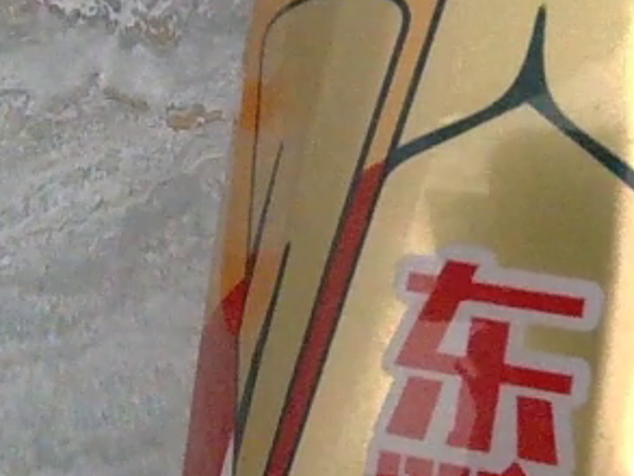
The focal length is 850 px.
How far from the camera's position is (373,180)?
0.249ft

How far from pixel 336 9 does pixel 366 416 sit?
0.038 metres

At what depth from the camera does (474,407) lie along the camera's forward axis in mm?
73

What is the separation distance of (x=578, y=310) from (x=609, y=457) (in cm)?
1.3

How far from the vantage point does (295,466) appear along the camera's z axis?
0.252ft

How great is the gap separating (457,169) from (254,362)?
0.026 m

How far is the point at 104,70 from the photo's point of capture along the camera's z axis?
0.192m

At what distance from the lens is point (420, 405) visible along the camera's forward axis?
0.242 feet

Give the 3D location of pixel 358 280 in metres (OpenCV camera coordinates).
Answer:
(0.004, 0.004, 0.076)

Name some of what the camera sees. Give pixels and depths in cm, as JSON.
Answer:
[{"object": "copper-orange bottle", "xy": [555, 215], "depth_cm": 7.2}]

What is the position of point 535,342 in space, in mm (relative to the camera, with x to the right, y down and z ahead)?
(19, 9, 72)

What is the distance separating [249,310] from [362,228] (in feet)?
0.046

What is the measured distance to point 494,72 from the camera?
2.91 inches

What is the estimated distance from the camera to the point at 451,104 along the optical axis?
2.93 inches

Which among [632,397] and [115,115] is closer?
[632,397]

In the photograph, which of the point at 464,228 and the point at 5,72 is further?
the point at 5,72

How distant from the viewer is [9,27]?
196 millimetres
